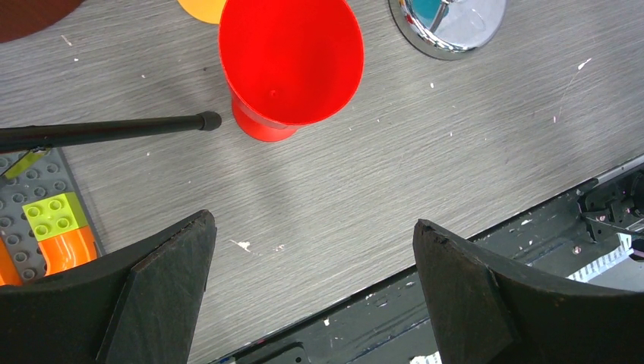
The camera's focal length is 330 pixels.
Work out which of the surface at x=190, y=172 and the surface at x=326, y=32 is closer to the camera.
The nearer one is the surface at x=326, y=32.

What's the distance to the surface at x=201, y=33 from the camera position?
The surface at x=201, y=33 sits about 31.9 cm away.

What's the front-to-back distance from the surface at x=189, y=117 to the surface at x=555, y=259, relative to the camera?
It's 15.4 cm farther away.

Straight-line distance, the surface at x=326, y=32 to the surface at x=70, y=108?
Estimated: 24.8 cm.

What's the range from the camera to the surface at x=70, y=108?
29.4 cm.

